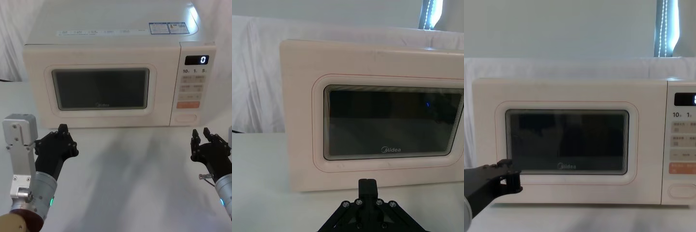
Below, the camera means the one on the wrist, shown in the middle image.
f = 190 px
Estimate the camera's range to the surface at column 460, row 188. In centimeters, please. approximately 36.1 centimeters
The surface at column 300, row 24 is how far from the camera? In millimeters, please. approximately 535 millimeters
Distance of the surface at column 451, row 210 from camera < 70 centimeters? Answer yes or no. yes
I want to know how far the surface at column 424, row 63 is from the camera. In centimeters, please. approximately 26.2 centimeters
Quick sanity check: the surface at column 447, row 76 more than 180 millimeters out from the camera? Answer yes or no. yes
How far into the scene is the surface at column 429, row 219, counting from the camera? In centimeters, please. approximately 29.6 centimeters
